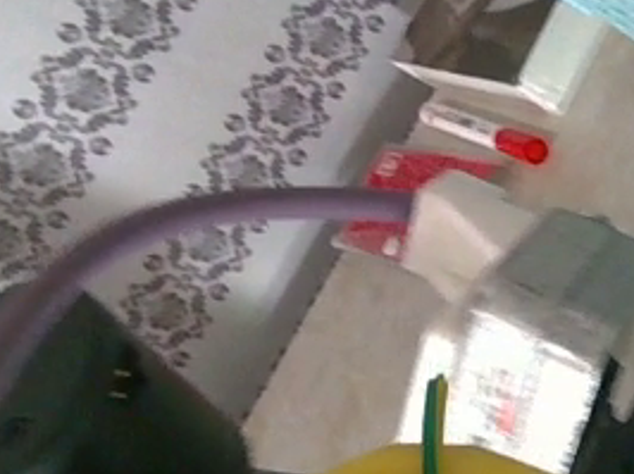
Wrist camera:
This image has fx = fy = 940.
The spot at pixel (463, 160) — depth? 59.4 centimetres
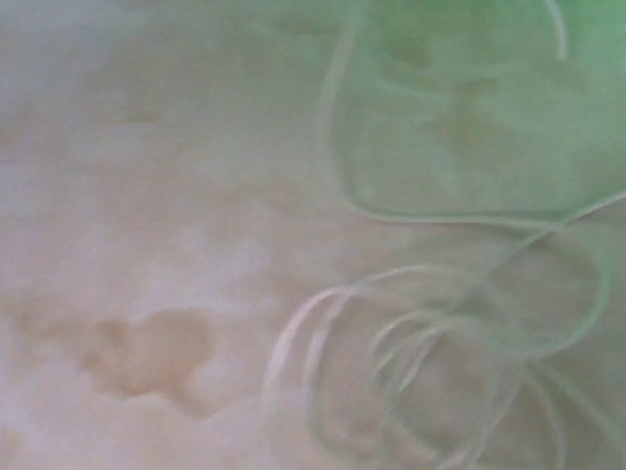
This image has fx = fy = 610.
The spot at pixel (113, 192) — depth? 19.3 centimetres
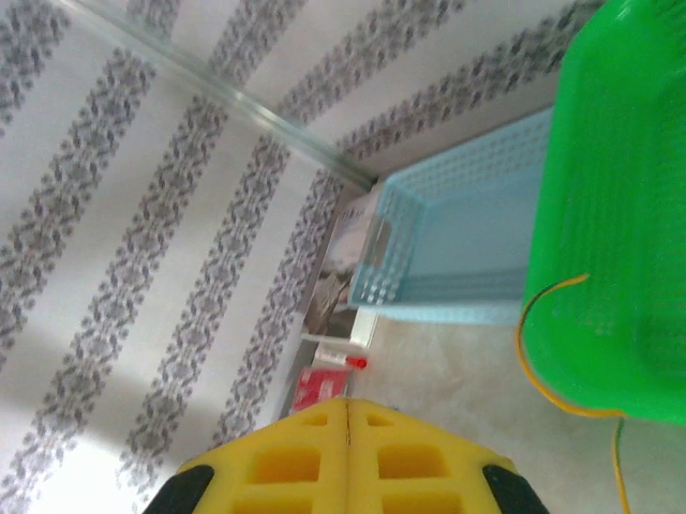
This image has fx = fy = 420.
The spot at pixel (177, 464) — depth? 70.5 centimetres
